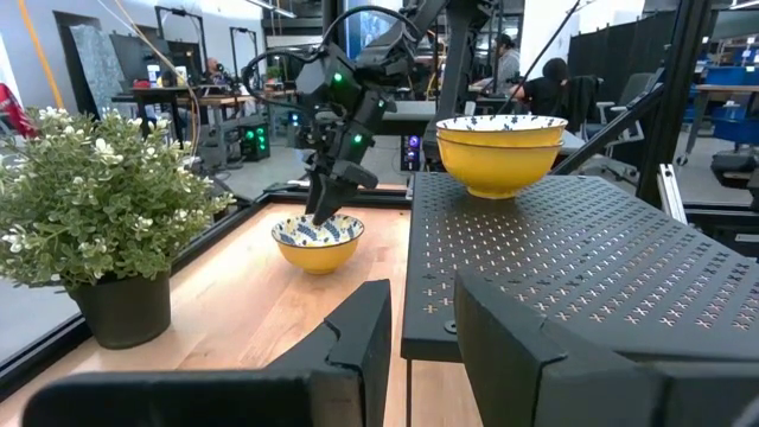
If the photo were mistakenly rotated 180 degrees and then flipped top-to-bottom, which side of centre would the top floral bowl near column 539, row 135 be on, right or left?

left

Relative to the potted plant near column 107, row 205, does the gripper go away from or toward it when sliding slightly left in the camera's view?

toward

If this photo were rotated a quarter turn anticlockwise, which part would the potted plant end up in, bottom or top?

bottom

